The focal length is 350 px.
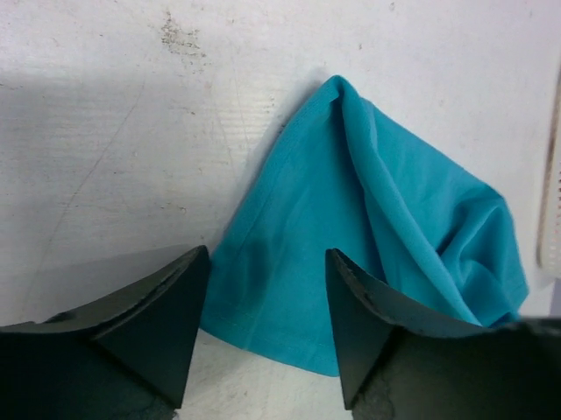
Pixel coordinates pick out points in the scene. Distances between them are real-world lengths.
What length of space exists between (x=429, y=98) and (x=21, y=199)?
244 millimetres

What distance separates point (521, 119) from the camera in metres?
0.354

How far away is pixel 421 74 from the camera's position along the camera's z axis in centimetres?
23.2

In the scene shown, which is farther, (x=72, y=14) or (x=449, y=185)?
(x=449, y=185)

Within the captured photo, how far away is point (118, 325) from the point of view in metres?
0.069

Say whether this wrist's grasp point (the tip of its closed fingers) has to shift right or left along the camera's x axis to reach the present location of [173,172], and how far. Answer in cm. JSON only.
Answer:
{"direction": "left", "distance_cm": 3.7}

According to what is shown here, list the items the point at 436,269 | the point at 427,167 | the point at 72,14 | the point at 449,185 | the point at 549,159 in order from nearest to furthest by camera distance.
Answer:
the point at 72,14, the point at 436,269, the point at 427,167, the point at 449,185, the point at 549,159

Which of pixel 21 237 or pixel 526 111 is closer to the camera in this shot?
pixel 21 237

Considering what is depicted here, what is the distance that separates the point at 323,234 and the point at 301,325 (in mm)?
51

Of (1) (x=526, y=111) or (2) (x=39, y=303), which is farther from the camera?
(1) (x=526, y=111)

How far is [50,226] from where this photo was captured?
0.378ft

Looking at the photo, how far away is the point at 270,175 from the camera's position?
163mm

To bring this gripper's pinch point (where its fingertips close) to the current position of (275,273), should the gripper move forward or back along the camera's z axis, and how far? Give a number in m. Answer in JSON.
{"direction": "forward", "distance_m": 0.023}

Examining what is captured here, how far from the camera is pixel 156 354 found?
3.50 inches

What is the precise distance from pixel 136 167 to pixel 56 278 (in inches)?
1.88

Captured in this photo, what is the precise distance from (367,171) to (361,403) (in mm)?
115

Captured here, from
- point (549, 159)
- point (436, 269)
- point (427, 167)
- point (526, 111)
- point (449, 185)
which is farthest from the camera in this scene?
point (549, 159)

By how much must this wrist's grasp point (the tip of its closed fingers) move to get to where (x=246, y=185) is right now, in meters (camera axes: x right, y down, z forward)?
(-0.010, -0.030, 0.011)

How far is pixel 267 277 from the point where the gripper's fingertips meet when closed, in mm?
24

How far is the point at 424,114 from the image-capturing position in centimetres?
24.2

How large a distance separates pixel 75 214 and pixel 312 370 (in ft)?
0.520

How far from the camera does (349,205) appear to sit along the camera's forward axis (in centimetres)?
19.3

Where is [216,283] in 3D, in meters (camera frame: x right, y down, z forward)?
(-0.028, 0.031, 0.157)

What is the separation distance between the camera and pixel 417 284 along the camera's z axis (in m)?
0.196

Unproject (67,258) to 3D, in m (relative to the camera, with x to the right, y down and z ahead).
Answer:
(-0.074, 0.016, 0.120)

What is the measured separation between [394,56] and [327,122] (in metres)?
0.080

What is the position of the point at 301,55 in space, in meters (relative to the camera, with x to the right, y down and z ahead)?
(0.011, -0.078, 0.168)
